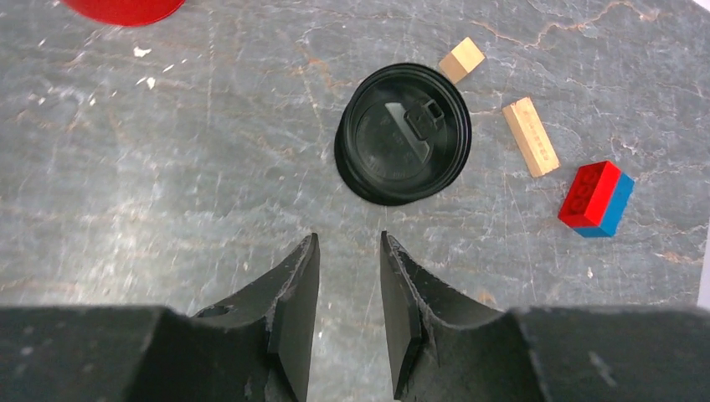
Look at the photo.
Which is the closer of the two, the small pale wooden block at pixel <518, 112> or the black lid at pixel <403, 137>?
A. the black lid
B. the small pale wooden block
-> A.
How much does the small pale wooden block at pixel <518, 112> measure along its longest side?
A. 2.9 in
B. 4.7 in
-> A.
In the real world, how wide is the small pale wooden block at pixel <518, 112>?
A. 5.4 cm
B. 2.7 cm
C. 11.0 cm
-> B.
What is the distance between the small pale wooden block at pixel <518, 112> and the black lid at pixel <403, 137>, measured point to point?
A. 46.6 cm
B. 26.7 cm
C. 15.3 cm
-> C.
